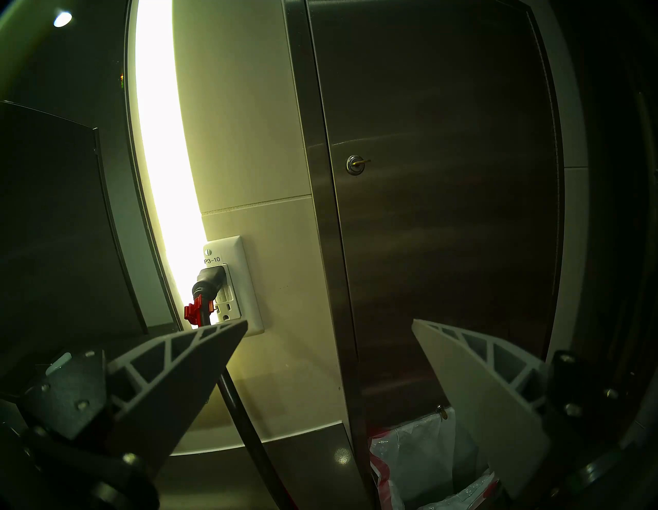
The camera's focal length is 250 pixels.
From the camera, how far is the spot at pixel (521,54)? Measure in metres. About 0.294 metres.
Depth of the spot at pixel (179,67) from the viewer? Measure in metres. About 0.221 metres.
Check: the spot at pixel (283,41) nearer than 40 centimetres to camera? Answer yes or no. Yes.
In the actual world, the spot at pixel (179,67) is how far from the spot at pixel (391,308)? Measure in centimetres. About 37.9 centimetres.
